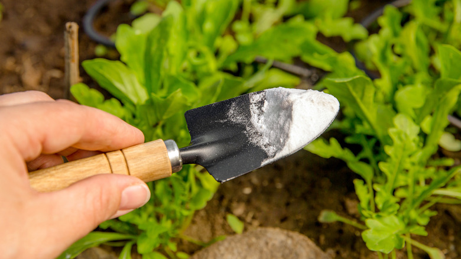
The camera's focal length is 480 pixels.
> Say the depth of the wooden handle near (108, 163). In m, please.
0.247 meters.
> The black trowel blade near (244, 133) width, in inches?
1.6 inches.
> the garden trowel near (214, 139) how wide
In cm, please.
4.1 centimeters.
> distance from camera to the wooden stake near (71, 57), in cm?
32.1 centimeters.
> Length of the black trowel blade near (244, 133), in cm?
9.1 centimeters.
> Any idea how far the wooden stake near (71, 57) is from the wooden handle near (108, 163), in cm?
10.8 centimeters.
